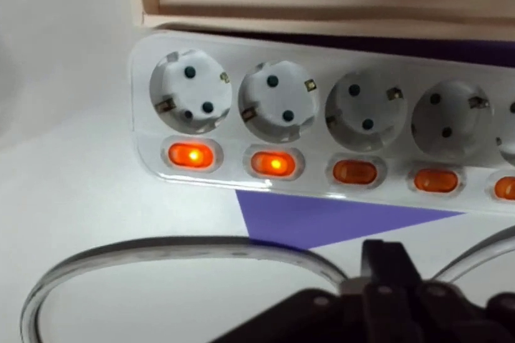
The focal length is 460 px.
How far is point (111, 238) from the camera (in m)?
0.286
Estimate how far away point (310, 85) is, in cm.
22.6
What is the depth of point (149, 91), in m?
0.217
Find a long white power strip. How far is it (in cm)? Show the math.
Position in the image: (293, 119)
Opposite edges: (408, 206), (424, 59)
Apparent size = √((424 − 408)² + (206 − 59)²) = 148 px
True size ≈ 7.3 cm
Distance = focal length × true size ÷ apparent size = 460 × 7.3 ÷ 148 = 22.7 cm
